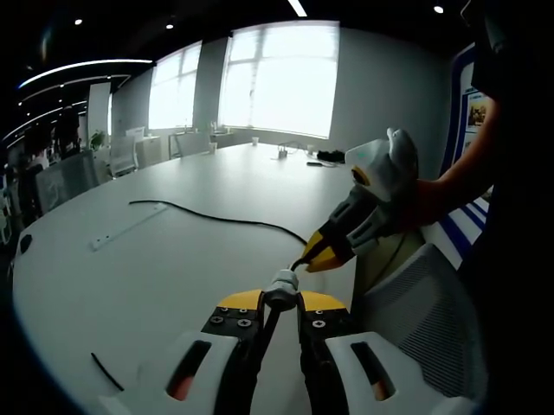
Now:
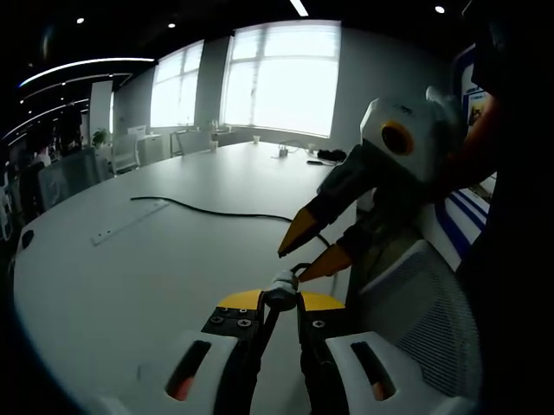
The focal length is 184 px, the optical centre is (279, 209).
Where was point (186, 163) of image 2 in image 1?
[185, 166]
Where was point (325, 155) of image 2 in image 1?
[325, 156]
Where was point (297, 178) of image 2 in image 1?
[296, 180]
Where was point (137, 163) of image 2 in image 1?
[135, 166]
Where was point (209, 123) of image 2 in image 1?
[207, 124]
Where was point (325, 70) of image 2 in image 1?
[323, 70]
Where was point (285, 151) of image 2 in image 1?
[284, 153]
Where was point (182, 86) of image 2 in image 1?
[180, 87]
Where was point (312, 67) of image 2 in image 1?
[311, 67]
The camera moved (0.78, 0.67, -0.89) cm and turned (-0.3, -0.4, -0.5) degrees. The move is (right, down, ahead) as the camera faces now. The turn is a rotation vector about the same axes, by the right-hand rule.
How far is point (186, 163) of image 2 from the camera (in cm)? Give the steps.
Match in image 1: (185, 166)
Lens distortion: too large to triangulate
Depth by eye ≈ 99.7 cm
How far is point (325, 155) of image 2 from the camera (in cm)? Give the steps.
Match in image 1: (325, 156)
Lens distortion: small
With the camera's turn undone = (325, 156) rotated by (0.3, 0.4, 0.5) degrees = (327, 155)
Parallax in x = 327 - 325 = 2 px, too small to triangulate
Depth by eye ≈ 158.3 cm
